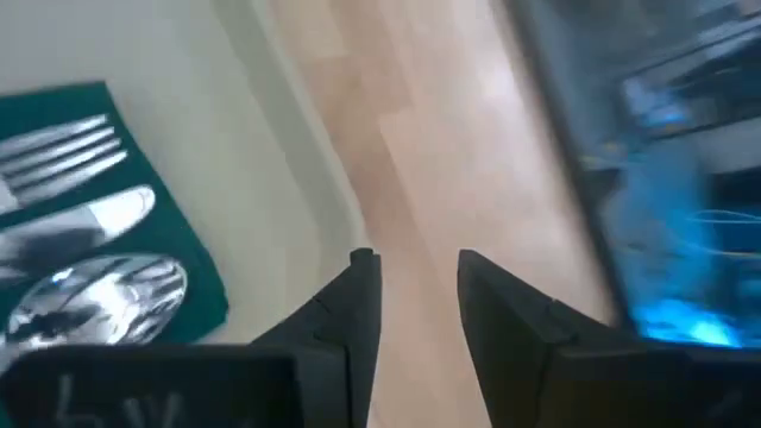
1. To get my fingers lined up with the fork, which way and how far do I move sideways in inches? Answer in JSON. Use signs: + is right.
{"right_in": -5.7}
2. What up/down adjustment of the end effector, in its own frame, centers it on the green napkin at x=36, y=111 in inches? Answer in JSON. Use signs: + is down.
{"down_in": -1.6}
3. In the gripper frame, what's the up/down move from the current aim to the fork in inches? Answer in JSON. Positive means down.
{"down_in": -0.9}
4. fingertips—the spoon distance in inches? Answer in JSON.
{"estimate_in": 5.1}
5. How big is the gap between the gripper tips and the knife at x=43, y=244 in inches? Answer in JSON.
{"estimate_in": 5.8}
6. how far forward must the claw go to be level with the green napkin
(in inches) Answer in JSON.
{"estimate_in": 2.7}
